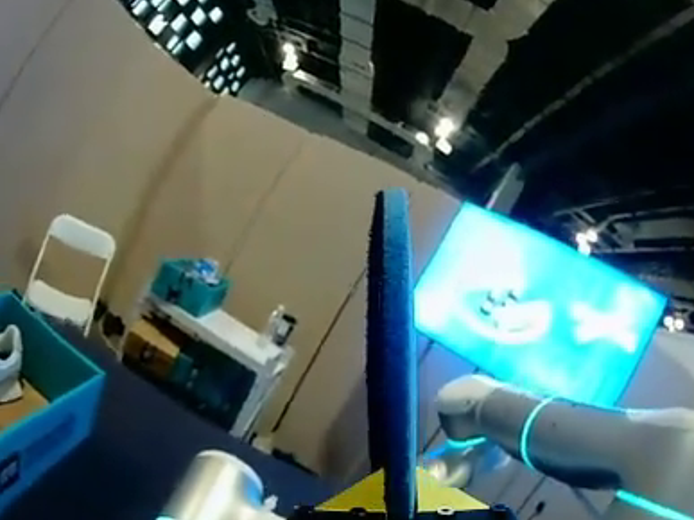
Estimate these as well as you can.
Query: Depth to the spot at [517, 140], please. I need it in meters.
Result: 5.689 meters
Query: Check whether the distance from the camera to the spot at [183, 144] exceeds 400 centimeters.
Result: No
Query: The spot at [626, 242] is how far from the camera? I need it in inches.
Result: 220.0 inches
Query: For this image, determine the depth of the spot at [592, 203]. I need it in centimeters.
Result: 575.9 centimeters
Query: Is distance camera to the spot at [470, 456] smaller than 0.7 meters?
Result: Yes
